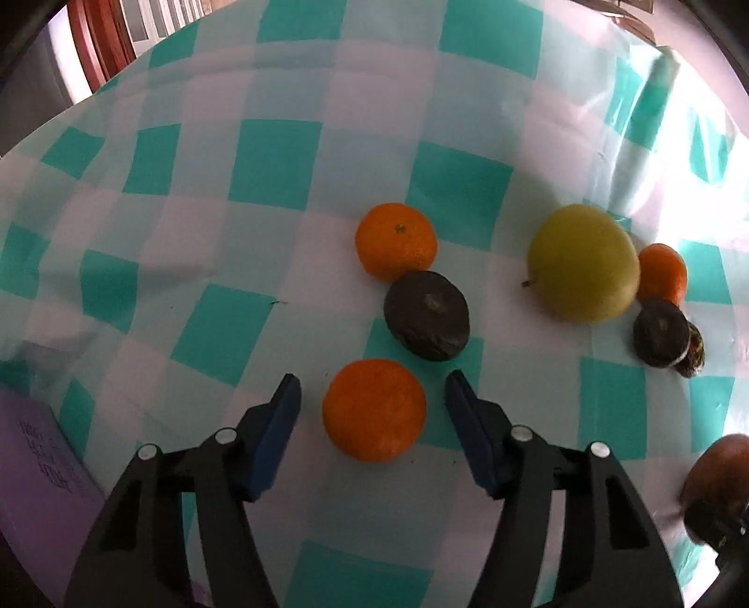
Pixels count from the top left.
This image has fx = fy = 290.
Would a 3 inches slot accommodate the dark small fruit located at (425, 309) widthwise?
[a] Yes [b] No
[a] Yes
The yellow-green fruit located at (583, 264) is how far from the camera?
[a] 4 inches [b] 6 inches
[a] 4 inches
How far away does the dark small fruit located at (425, 309) sit from the point where this was shot?
[a] 2 inches [b] 4 inches
[b] 4 inches
